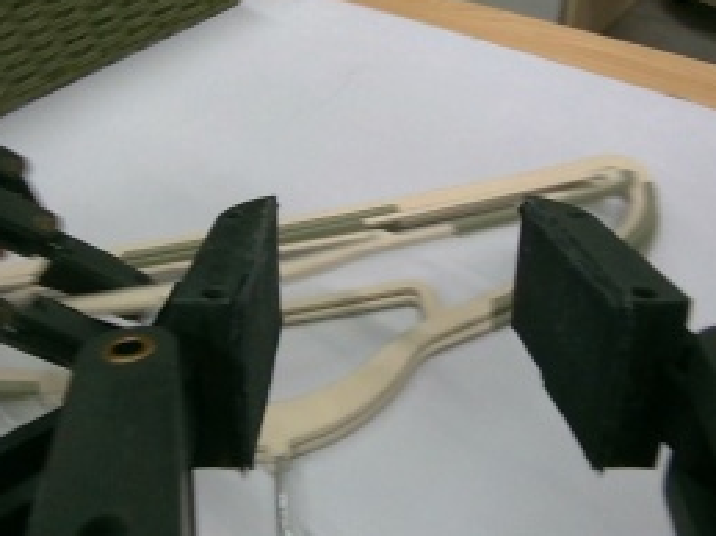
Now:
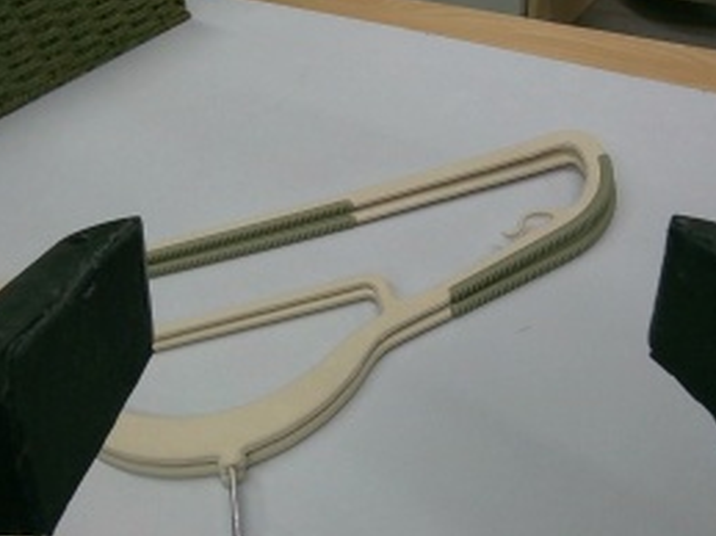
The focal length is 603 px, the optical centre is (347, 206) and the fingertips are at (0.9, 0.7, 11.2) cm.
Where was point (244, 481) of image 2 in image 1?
[288, 471]
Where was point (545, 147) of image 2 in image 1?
[592, 171]
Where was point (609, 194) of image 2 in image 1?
[652, 223]
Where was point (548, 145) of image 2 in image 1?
[594, 168]
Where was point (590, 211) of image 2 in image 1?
[632, 238]
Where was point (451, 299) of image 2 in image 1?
[493, 311]
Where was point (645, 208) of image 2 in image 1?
[685, 238]
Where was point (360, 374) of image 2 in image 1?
[403, 376]
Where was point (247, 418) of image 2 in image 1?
[296, 411]
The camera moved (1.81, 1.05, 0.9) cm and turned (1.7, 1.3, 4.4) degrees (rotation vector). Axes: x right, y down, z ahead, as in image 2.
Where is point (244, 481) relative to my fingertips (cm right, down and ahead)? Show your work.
Same point in image 1: (288, 471)
Lens distortion: small
Corrected for the turn = (288, 471) rotated by (-1.7, -1.3, -4.4) degrees = (295, 498)
Parallax in x = 295 - 244 = 51 px
Pixels from centre = 295 - 347 = -52 px
Depth = (focal length * move right - pixels from centre * move ahead) / parallax = (603 * 1.81 - (-52) * 0.9) / 51 = (1091.43 - (-46.8)) / 51 = 1138.23 / 51 = 22.3 cm
Right of the camera = (x - centre x) * depth / focal length = (244 - 347) * 22.3 / 603 = -3.8 cm
Down from the camera = (y - centre y) * depth / focal length = (481 - 206) * 22.3 / 603 = 10.2 cm
From the fingertips = (right, down, depth) - fingertips = (-3.8, 10.2, 22.3) - (0.9, 0.7, 11.2) = (-4.7, 9.5, 11.1) cm
Between the fingers? no
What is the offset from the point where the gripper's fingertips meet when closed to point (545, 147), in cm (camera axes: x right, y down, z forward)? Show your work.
Same point in image 1: (592, 171)
Lens distortion: small
Corrected for the turn = (592, 171) rotated by (-1.7, -1.3, -4.4) degrees = (573, 171)
Parallax in x = 573 - 545 = 28 px
Pixels from centre = 573 - 347 = 226 px
Depth = (focal length * move right - pixels from centre * move ahead) / parallax = (603 * 1.81 - 226 * 0.9) / 28 = (1091.43 - 203.4) / 28 = 888.03 / 28 = 31.7 cm
Right of the camera = (x - centre x) * depth / focal length = (545 - 347) * 31.7 / 603 = 10.4 cm
Down from the camera = (y - centre y) * depth / focal length = (147 - 206) * 31.7 / 603 = -3.1 cm
From the fingertips = (right, down, depth) - fingertips = (10.4, -3.1, 31.7) - (0.9, 0.7, 11.2) = (9.5, -3.8, 20.5) cm
Between the fingers? no
